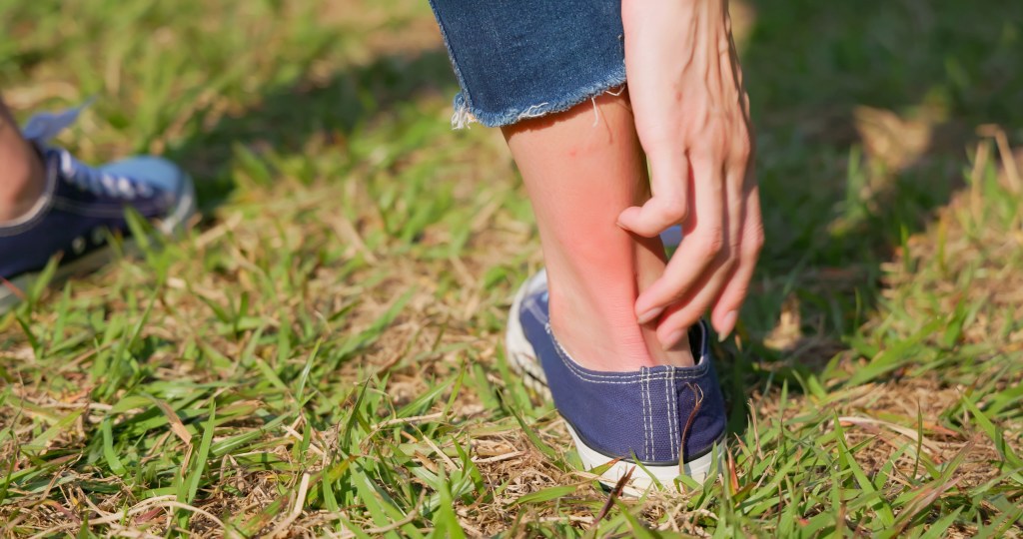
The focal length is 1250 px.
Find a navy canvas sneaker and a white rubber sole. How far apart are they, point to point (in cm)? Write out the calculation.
Navy canvas sneaker: pixel (622, 400), depth: about 69.3 cm
White rubber sole: pixel (586, 452), depth: about 71.9 cm
Gap in the image plane: about 3.7 cm
Depth gap = 71.9 - 69.3 = 2.6 cm
Distance = sqrt(gap in the image plane^2 + depth gap^2) = sqrt(3.7^2 + 2.6^2) = 4.5 cm
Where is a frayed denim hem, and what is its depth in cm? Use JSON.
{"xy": [530, 111], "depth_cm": 63.2}
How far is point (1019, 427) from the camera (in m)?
0.749
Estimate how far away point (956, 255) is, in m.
0.936
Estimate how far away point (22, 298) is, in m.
0.869
